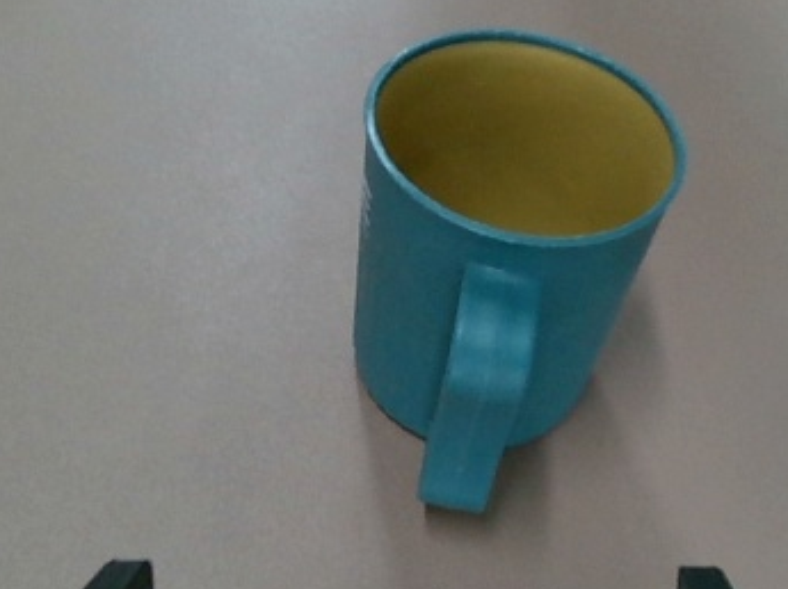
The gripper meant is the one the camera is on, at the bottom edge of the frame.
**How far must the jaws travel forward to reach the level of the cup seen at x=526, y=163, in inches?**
4.4 inches ahead.

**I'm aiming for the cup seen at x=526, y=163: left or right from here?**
The cup seen at x=526, y=163? right.

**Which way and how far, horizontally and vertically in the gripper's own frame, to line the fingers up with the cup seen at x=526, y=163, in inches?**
Move the gripper 1.0 inches right and 3.1 inches up.

